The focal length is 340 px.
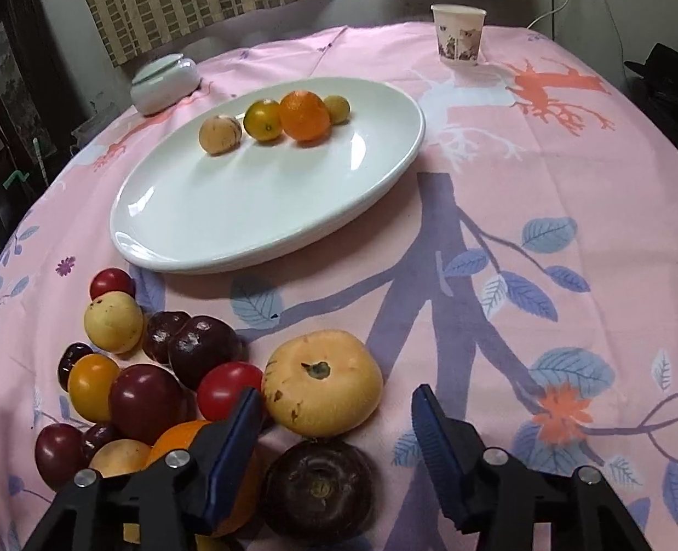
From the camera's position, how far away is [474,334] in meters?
0.14

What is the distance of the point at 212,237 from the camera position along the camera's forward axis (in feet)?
0.71

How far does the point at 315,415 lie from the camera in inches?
4.34

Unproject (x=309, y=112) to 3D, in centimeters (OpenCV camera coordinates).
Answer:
(-2.3, -12.9, 24.3)

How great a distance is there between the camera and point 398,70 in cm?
37.3

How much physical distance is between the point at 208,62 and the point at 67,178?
43.9 cm

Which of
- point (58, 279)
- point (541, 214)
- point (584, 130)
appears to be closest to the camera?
point (541, 214)

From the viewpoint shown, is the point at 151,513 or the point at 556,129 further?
the point at 556,129

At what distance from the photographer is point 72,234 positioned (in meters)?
0.29

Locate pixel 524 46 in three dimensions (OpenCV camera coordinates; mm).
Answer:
(304, -391, 400)

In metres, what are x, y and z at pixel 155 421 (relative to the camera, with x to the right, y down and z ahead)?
(-0.080, 0.061, 0.119)

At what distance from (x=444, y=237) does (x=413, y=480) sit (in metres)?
0.13

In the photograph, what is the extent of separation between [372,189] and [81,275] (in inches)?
10.37

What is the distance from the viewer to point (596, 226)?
166 mm

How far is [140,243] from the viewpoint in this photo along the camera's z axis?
216 mm

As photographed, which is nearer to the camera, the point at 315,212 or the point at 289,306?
the point at 289,306

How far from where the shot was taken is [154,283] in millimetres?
209

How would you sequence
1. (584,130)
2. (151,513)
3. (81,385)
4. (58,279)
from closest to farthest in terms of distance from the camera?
(151,513), (81,385), (584,130), (58,279)

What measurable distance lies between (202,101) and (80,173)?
0.780ft

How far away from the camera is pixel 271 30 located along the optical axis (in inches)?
37.81

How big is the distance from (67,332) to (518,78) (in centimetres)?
51.7

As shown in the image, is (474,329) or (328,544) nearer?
(328,544)

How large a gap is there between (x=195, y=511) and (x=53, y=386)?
0.21 meters
